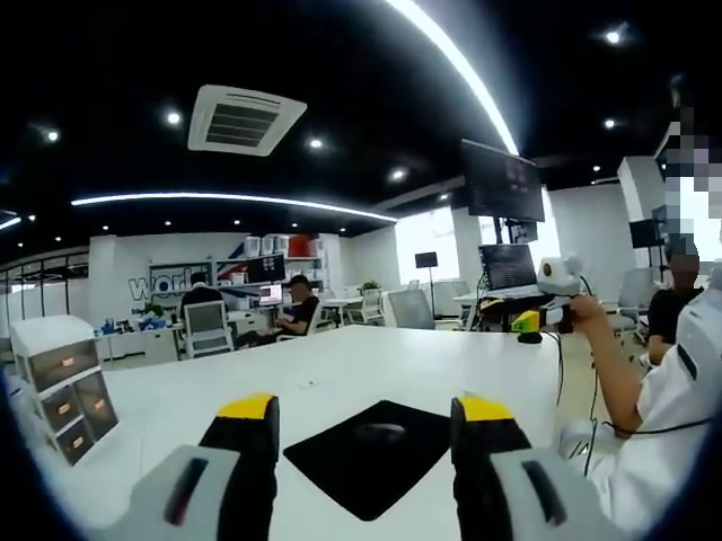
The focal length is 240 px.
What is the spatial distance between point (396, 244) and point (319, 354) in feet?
17.444

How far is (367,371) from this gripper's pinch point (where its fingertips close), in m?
0.585

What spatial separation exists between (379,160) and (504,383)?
3.440 meters

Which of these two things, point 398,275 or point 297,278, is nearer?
point 297,278

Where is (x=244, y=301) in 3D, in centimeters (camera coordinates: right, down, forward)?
(-256.9, 34.2, 458.0)

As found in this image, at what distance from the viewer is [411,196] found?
14.765 ft

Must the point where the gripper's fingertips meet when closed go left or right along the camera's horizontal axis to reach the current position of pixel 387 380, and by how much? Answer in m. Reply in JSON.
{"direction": "right", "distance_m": 0.062}

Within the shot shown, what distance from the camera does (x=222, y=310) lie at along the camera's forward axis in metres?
2.026

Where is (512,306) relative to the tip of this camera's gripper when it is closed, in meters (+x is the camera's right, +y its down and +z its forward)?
(0.269, -0.013, 0.245)

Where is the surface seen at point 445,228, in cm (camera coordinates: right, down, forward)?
(183.4, -131.4, 513.7)

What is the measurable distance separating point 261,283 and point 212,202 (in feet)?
7.305

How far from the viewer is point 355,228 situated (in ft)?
20.649

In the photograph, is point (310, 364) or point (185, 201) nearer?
point (310, 364)

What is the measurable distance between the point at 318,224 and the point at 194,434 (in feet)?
19.130

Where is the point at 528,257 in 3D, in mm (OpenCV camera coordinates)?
(832, -142, 998)

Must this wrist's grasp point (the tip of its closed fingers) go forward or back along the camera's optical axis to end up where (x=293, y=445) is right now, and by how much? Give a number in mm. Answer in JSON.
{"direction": "forward", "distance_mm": 197}

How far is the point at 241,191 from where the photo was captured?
3.451 m

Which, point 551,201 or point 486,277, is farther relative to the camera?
point 551,201

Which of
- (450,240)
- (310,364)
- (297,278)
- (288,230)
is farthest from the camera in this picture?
(288,230)

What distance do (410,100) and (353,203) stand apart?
310.6 centimetres

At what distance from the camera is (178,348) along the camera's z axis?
1947mm

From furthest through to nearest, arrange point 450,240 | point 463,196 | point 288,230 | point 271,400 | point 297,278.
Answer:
point 288,230, point 450,240, point 463,196, point 297,278, point 271,400

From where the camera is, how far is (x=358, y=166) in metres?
3.319

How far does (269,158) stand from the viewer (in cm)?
270.4

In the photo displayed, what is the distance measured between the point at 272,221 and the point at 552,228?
5866 millimetres

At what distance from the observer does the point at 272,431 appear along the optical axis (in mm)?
80

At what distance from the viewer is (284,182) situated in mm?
3489
